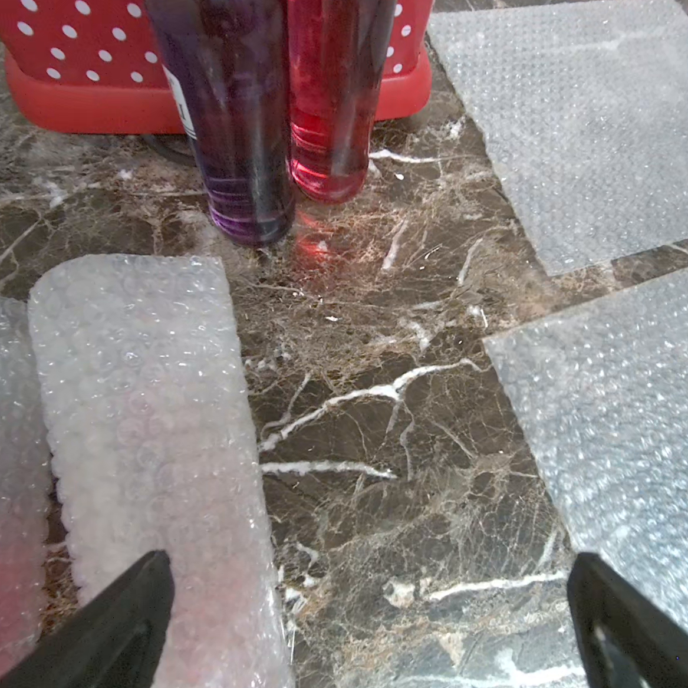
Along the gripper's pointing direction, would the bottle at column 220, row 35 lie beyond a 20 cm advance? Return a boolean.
False
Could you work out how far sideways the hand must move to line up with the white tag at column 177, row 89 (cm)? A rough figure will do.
Left by 8 cm.
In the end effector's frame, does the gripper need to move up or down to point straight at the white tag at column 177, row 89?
Up.
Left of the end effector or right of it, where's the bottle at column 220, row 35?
Left.
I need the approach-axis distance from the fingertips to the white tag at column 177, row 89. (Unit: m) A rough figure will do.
0.13 m.
